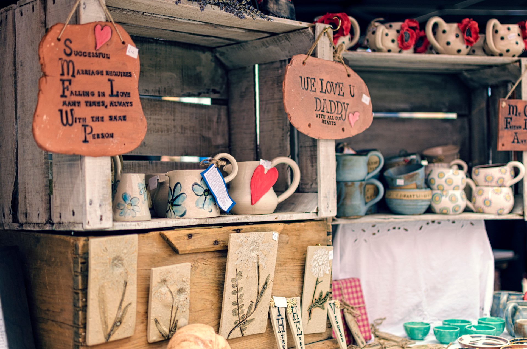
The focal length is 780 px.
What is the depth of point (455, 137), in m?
1.862
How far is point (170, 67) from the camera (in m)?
1.518
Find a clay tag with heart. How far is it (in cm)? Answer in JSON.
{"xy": [88, 92], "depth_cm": 118.5}
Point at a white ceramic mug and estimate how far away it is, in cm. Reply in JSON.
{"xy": [194, 192], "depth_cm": 130.2}
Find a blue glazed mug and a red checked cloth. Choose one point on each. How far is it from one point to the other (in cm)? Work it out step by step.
Blue glazed mug: pixel (355, 197), depth ≈ 155.7 cm
Red checked cloth: pixel (355, 300), depth ≈ 160.8 cm
Difference across the image ≈ 21.1 cm
Depth difference = 160.8 - 155.7 = 5.1 cm
Total distance = √(difference across the image² + depth difference²) = √(21.1² + 5.1²) = 21.7 cm
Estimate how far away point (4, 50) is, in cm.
131.7
